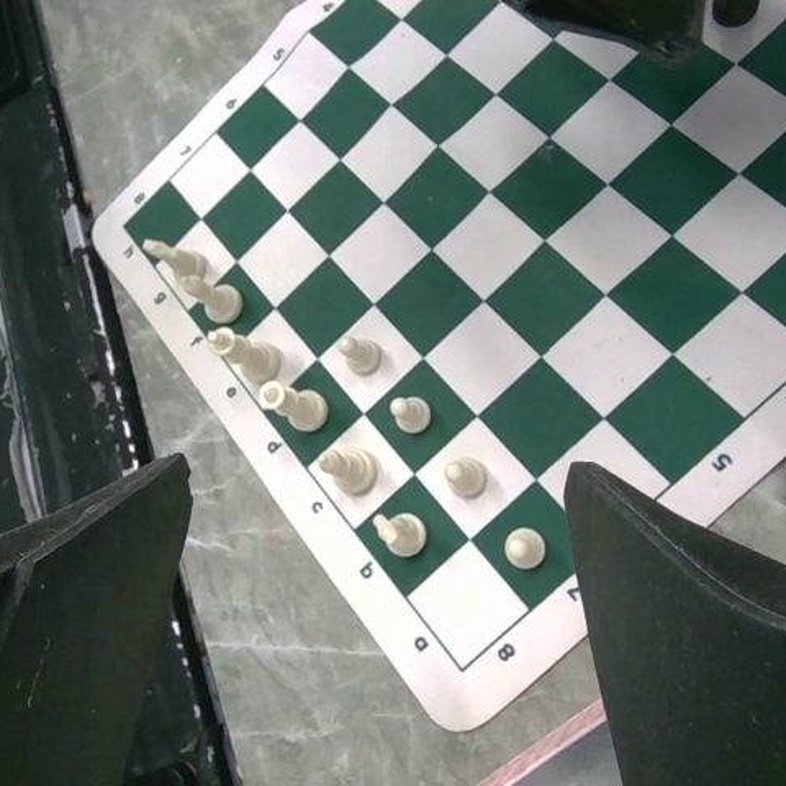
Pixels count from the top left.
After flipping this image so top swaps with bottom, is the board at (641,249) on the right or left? right
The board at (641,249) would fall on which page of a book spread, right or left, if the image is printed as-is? right
